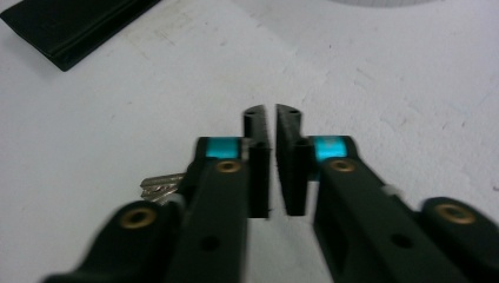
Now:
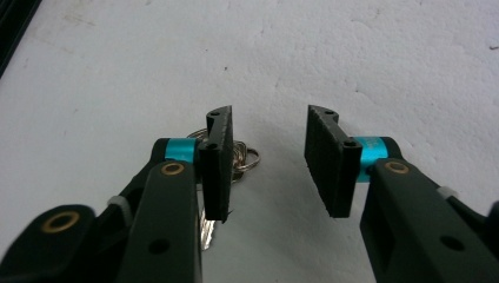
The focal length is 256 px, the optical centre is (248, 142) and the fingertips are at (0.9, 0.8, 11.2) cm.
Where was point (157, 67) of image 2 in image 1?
[207, 95]
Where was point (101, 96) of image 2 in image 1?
[154, 99]
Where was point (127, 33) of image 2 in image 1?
[196, 60]
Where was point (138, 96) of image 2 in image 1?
[183, 111]
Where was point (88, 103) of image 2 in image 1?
[142, 101]
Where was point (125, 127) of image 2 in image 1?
[161, 132]
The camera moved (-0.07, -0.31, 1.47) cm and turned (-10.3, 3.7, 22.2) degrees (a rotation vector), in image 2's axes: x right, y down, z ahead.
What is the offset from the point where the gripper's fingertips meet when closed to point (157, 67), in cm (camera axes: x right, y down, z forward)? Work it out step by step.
Match in image 1: (207, 95)
Lens distortion: small
Without the rotation = (207, 95) rotated by (10.3, -3.7, -22.2) degrees = (163, 69)
Shift in x = 163 - 157 = 6 px, too small to triangulate
Estimated depth ≈ 14.4 cm
Right of the camera = (x - centre x) × depth / focal length = (157 - 248) × 14.4 / 256 = -5.1 cm
Down from the camera = (y - centre y) × depth / focal length = (67 - 142) × 14.4 / 256 = -4.2 cm
From the fingertips = (right, down, depth) - fingertips = (-5.1, -4.2, 14.4) - (0.9, 0.8, 11.2) = (-6.0, -5.0, 3.2) cm
Is that point where the fingertips would close? no
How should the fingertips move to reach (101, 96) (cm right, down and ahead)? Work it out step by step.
Match in image 1: (154, 99)
Lens distortion: small, but there's too little parallax to triangulate reliably
Estimated depth ≈ 14.8 cm
Right of the camera = (x - centre x) × depth / focal length = (101 - 248) × 14.8 / 256 = -8.5 cm
Down from the camera = (y - centre y) × depth / focal length = (96 - 142) × 14.8 / 256 = -2.7 cm
From the fingertips = (right, down, depth) - fingertips = (-8.5, -2.7, 14.8) - (0.9, 0.8, 11.2) = (-9.4, -3.5, 3.6) cm
Is that point where the fingertips would close? no
